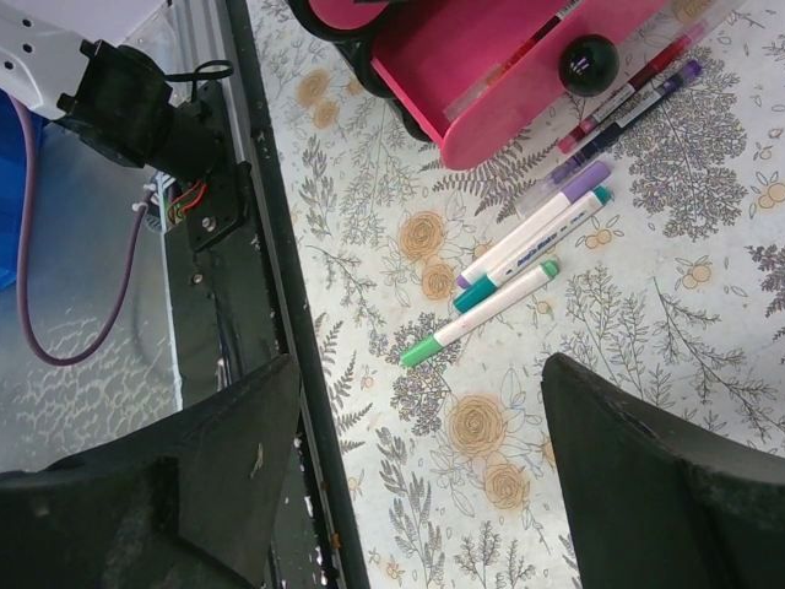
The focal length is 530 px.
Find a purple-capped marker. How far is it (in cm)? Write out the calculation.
Location: (593, 174)
Edges: (459, 285), (605, 166)
Size in pixels = √((605 − 459)² + (285 − 166)²) = 188 px
Actual size ≈ 12.3 cm
Depth = focal length × actual size / size in pixels = 530 × 12.3 / 188 = 34.7 cm
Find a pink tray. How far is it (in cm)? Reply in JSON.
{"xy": [445, 39], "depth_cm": 34.4}
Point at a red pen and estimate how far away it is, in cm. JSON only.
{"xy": [665, 58], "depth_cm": 33.9}
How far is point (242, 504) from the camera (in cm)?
10.2
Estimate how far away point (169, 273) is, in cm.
54.0
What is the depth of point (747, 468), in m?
0.069
